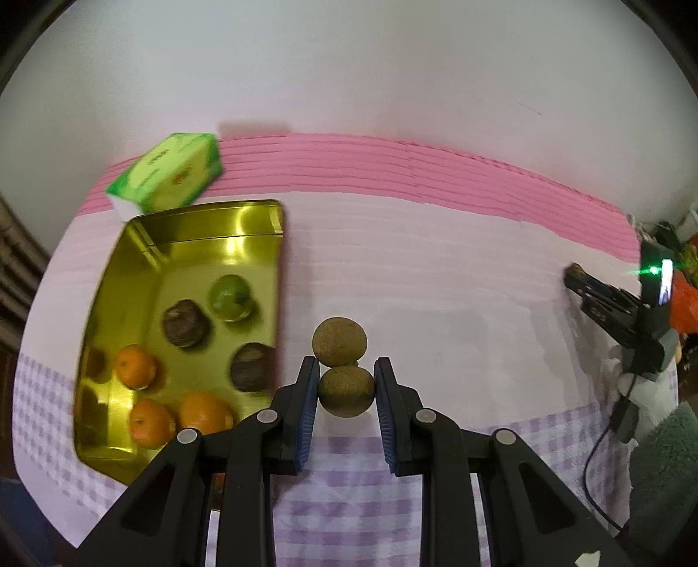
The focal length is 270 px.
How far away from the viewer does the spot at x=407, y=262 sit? About 25.4 cm from the camera.
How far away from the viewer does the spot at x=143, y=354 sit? About 16.8 cm from the camera.
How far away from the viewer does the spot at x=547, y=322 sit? About 23.5 cm from the camera.
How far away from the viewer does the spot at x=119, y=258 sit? About 19.1 cm from the camera.
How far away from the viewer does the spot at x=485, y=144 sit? About 35.3 cm from the camera.
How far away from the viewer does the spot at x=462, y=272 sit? About 25.5 cm from the camera.
